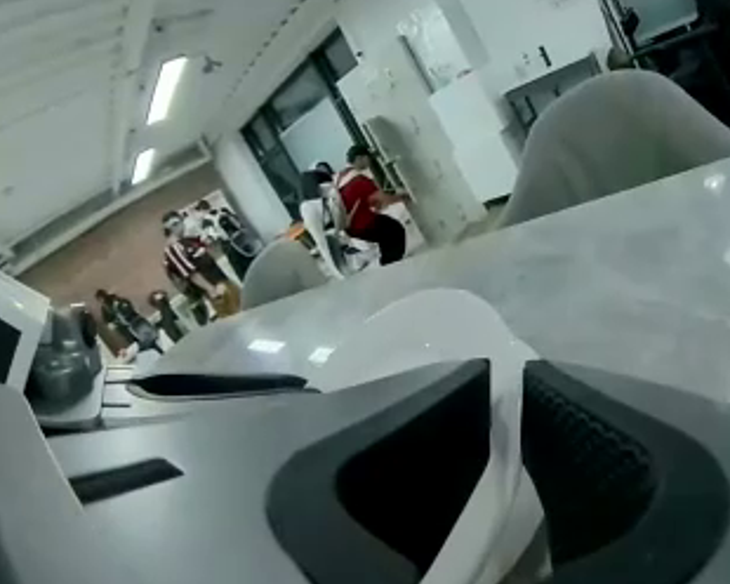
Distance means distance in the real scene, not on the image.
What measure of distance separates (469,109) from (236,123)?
3.873 metres

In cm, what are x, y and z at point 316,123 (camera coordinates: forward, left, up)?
(433.5, 71.2, 205.4)

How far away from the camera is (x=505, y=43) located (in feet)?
6.977

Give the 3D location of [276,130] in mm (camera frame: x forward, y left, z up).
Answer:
(4968, 1374, 2197)

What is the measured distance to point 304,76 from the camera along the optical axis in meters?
4.028

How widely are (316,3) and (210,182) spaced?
3275 mm

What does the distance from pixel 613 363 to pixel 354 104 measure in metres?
3.404

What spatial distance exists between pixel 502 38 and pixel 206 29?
8.690 ft

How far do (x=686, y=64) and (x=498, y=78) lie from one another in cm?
166.4

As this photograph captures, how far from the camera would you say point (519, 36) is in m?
2.018

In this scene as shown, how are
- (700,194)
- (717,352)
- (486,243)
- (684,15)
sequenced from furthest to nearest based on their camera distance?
(684,15), (486,243), (700,194), (717,352)

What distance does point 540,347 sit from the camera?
16.5 centimetres

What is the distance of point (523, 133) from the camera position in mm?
2319

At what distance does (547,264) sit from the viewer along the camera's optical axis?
0.212m

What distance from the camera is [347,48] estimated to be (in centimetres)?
345.8

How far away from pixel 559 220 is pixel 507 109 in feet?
8.266

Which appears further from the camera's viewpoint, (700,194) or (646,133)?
(646,133)

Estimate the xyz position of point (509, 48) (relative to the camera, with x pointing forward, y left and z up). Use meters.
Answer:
(2.125, -0.999, 1.851)

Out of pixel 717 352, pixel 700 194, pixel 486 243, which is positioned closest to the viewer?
pixel 717 352

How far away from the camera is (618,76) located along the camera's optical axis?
0.365 m

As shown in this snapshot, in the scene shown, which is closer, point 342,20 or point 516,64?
point 516,64

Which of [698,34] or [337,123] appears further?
[337,123]

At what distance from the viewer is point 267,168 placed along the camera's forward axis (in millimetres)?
5352
